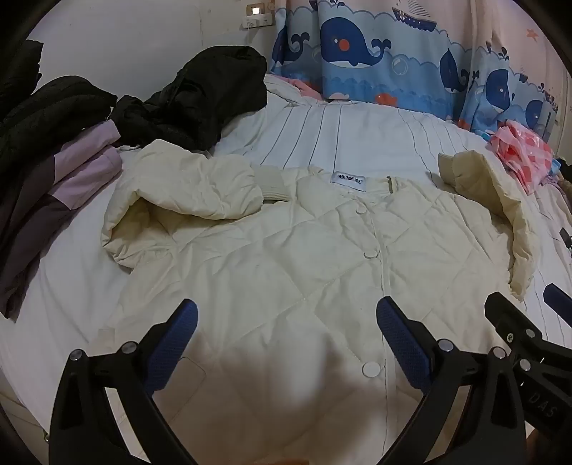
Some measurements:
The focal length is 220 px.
* **lens-to-cream quilted jacket at [286, 258] distance:** 0.225 m
* **deeper object, the surface at [262, 121] vs the ribbed sleeve cuff at [275, 186]:** The surface at [262, 121]
* **camera distance the surface at [185, 72] minus the surface at [327, 391]:** 0.257 m
* **farthest of the surface at [366, 255] and the surface at [209, 197]:** The surface at [209, 197]
* **more distant of the surface at [156, 195] / the surface at [355, 210]:** The surface at [355, 210]
